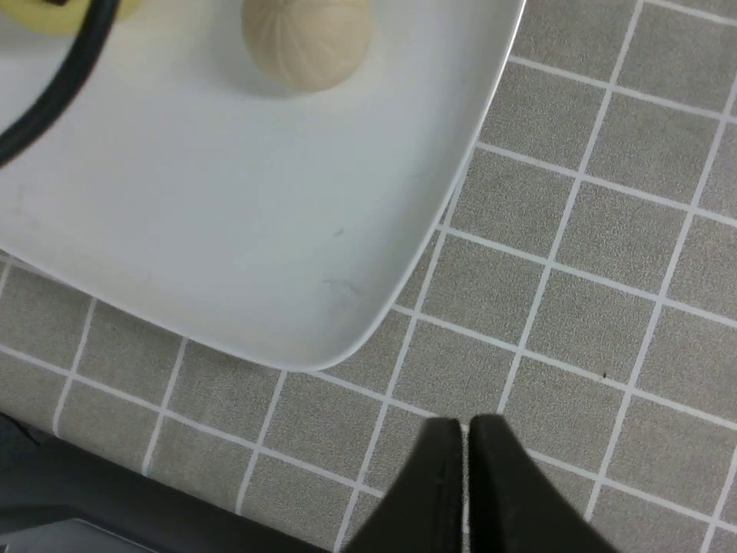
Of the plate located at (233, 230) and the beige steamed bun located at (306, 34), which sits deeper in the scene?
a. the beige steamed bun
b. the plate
b
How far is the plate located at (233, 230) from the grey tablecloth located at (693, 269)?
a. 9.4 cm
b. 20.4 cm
b
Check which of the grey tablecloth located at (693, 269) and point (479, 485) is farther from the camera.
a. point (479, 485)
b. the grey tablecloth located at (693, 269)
b
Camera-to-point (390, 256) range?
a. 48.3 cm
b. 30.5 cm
b
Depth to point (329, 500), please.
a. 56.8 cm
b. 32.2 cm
b
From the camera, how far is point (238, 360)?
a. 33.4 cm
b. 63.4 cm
a
